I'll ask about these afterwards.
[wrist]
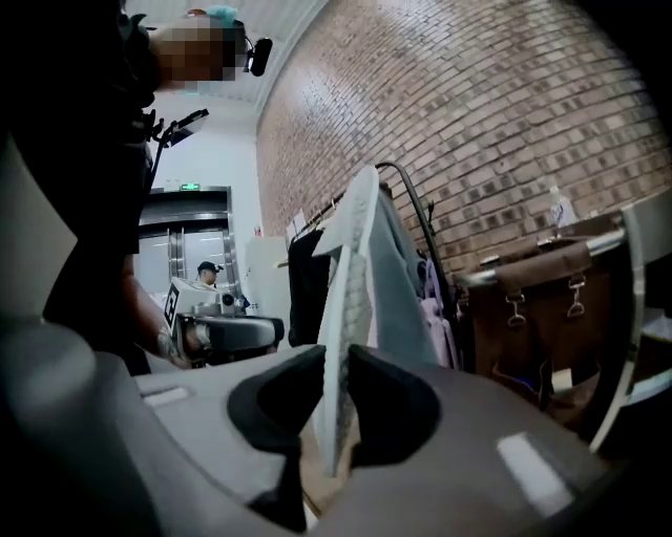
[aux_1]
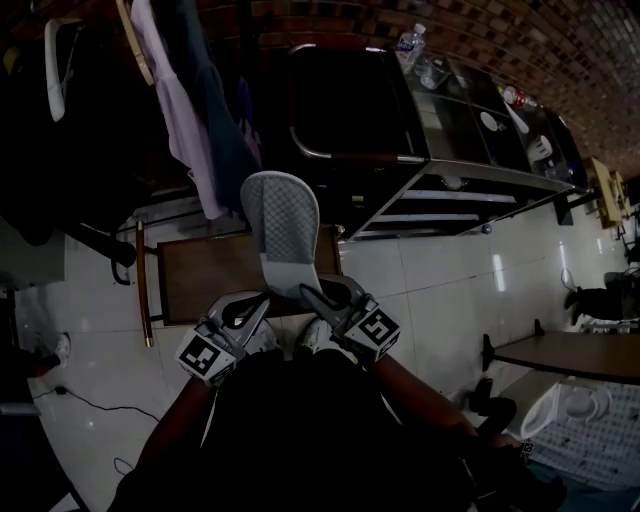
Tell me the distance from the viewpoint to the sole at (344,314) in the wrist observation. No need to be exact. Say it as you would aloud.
ten centimetres
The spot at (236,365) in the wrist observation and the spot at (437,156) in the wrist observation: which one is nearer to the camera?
the spot at (236,365) in the wrist observation
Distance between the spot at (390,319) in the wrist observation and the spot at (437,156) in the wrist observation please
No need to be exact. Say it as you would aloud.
seventy-two centimetres
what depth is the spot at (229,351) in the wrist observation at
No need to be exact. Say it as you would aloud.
fourteen centimetres
